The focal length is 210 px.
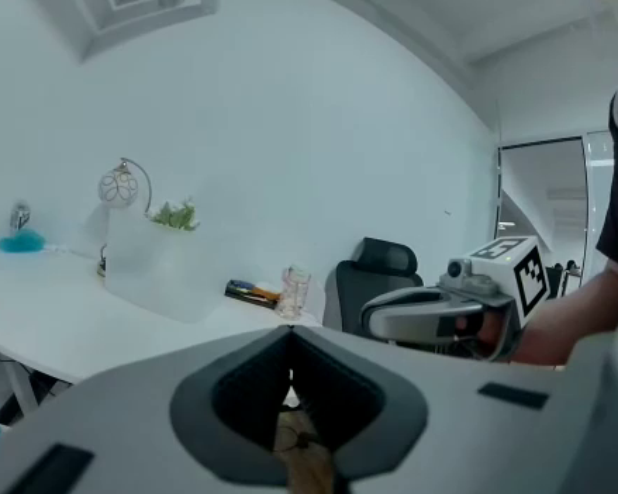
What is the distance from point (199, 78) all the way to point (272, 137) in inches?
16.46

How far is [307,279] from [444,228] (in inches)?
50.31

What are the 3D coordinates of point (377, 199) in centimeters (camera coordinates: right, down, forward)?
(38.5, -25.9, 113.7)

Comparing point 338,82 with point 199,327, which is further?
point 338,82

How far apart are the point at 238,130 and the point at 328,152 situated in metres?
0.438

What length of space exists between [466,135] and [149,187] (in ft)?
7.503

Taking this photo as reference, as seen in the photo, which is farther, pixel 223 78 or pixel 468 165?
pixel 468 165

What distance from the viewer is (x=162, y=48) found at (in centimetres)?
55.4

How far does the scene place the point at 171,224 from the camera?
57.1 centimetres

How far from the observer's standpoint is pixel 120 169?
50.1cm

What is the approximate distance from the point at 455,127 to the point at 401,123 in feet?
2.312

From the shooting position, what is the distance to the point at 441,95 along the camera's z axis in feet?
4.287

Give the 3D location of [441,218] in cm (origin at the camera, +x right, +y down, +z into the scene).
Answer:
(96.3, -18.4, 142.4)

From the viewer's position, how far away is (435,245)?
4.686 ft

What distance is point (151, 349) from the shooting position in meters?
0.340

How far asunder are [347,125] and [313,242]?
24.76 inches

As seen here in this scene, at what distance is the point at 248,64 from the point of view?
727 mm

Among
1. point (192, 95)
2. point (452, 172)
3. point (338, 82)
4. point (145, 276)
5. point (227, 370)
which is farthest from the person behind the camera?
point (452, 172)

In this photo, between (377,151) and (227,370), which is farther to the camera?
(377,151)

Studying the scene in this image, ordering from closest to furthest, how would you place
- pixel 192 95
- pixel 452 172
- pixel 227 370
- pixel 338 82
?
pixel 227 370 → pixel 192 95 → pixel 338 82 → pixel 452 172

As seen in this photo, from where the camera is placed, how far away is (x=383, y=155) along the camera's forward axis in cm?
111.5

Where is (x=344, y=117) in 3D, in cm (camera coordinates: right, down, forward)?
(19.4, -66.2, 97.3)

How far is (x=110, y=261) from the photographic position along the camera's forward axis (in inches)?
18.11
